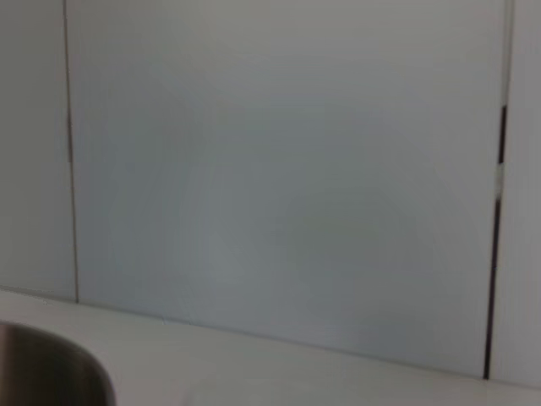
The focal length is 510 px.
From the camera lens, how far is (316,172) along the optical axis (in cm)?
42.4

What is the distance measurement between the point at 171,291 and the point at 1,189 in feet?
0.747

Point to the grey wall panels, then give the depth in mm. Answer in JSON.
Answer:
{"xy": [279, 187], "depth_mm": 438}

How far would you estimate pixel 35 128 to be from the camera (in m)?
0.528

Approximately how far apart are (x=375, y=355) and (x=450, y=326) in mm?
67

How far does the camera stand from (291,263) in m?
0.447

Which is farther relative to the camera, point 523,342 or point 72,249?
point 72,249

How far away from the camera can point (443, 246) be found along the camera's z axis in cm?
39.8

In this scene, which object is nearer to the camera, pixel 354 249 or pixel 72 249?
pixel 354 249

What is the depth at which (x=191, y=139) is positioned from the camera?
0.461m

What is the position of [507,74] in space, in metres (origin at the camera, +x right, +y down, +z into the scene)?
(0.162, -0.091, 0.363)

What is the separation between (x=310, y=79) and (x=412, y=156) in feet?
0.334

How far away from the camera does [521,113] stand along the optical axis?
36.5 centimetres

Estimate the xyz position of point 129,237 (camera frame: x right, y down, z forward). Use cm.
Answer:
(-14.4, 3.2, 50.5)

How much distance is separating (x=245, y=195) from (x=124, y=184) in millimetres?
127

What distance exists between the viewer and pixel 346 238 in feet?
1.395

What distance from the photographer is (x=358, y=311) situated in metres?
0.433
